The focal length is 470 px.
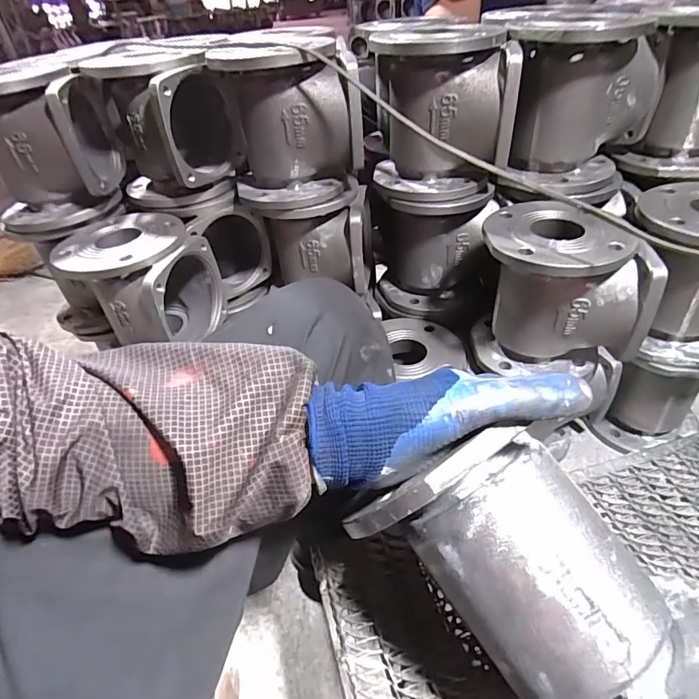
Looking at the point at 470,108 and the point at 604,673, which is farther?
the point at 470,108

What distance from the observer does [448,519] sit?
0.296 meters

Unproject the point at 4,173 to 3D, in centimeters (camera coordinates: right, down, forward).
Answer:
(-51.0, -26.0, 68.8)

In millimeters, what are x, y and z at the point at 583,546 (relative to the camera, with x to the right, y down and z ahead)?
(144, 121, 285)

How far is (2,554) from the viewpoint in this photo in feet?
0.911

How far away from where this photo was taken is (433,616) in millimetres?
434

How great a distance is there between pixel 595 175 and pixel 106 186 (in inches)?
28.00

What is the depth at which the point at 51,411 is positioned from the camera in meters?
0.242

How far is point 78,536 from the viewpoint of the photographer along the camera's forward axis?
284 mm

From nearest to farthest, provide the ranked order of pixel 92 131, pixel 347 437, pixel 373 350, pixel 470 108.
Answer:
pixel 347 437, pixel 373 350, pixel 470 108, pixel 92 131

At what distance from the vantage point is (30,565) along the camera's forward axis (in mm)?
278

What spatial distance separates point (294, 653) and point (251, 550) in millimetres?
389

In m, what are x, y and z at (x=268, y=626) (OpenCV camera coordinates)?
(-0.107, 0.367, 0.616)

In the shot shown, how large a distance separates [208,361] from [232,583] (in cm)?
13.9

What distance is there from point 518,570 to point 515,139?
0.589 m

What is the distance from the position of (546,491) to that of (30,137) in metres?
0.761

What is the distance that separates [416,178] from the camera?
0.681m

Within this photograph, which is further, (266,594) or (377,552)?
(266,594)

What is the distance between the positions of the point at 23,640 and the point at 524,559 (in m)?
0.294

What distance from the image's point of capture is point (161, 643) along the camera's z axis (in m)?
0.276

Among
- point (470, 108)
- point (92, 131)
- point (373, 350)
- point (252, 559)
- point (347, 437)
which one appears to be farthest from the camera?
point (92, 131)

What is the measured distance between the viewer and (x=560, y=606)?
0.893 ft
